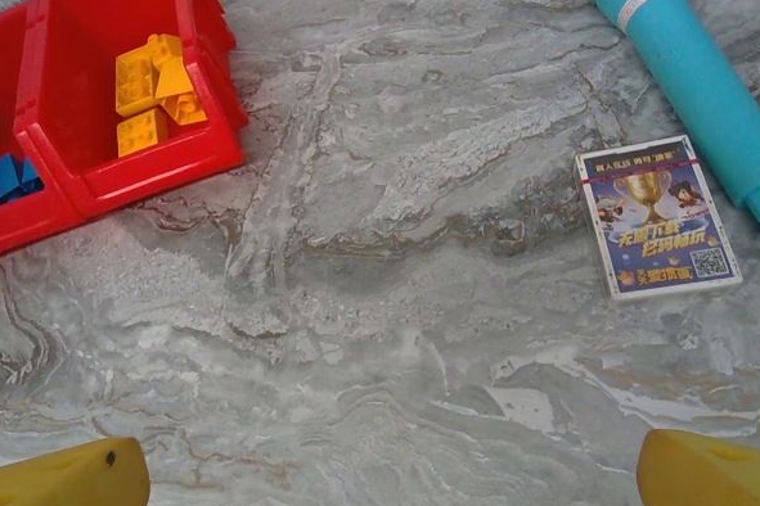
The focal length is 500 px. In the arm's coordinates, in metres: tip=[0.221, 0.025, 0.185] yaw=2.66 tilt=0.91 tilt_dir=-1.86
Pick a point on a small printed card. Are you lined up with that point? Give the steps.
Small printed card: at (656, 217)
Spot straight below the gripper: (478, 487)
Offset right in the image ≈ 0.106 m
Offset up in the image ≈ 0.126 m
Image right, in the arm's axes = (cos(yaw), sin(yaw)) = (cos(2.66), sin(2.66)) = (-0.886, 0.463)
Image up, in the arm's axes = (-sin(yaw), cos(yaw)) = (-0.463, -0.886)
Move = offset right · image right + offset up · image up = 0.106 · (-0.886, 0.463) + 0.126 · (-0.463, -0.886) = (-0.152, -0.063) m
Target = tip + move = (0.221, 0.025) + (-0.152, -0.063) = (0.069, -0.038) m
Length of the move = √((-0.152)² + (-0.063)²) = 0.165 m
Lined up (within 0.02 m)? 0.165 ≥ 0.02, so no
